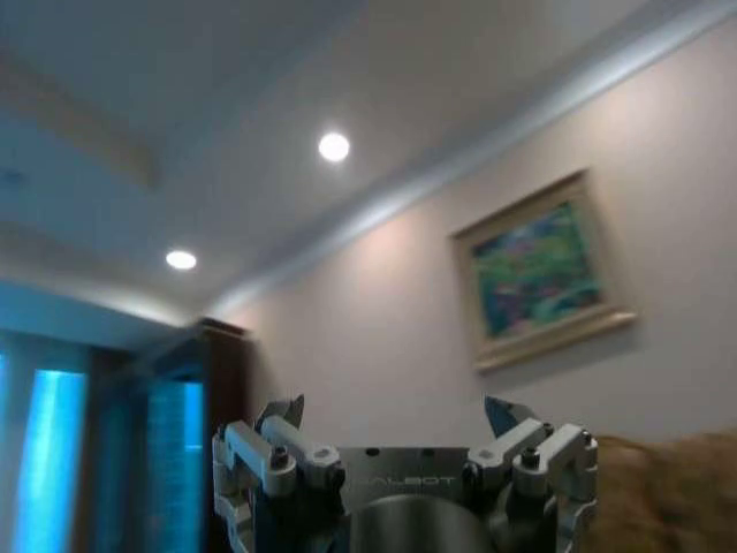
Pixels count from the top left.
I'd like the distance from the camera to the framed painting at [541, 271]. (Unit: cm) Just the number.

199

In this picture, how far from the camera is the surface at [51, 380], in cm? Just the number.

333

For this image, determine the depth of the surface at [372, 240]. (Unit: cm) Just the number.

263

